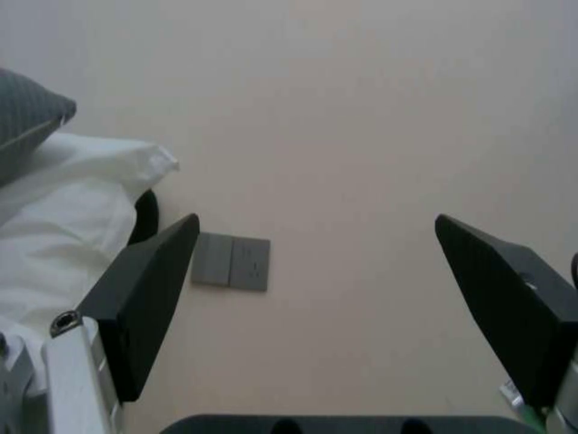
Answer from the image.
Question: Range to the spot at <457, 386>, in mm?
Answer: about 605 mm

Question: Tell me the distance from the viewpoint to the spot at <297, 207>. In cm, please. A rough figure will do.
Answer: about 69 cm

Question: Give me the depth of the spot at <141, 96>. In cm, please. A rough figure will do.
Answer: about 73 cm

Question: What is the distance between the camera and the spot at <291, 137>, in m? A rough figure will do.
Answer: about 0.73 m

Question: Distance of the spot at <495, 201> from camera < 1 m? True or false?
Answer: true

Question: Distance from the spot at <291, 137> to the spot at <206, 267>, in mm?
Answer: about 308 mm

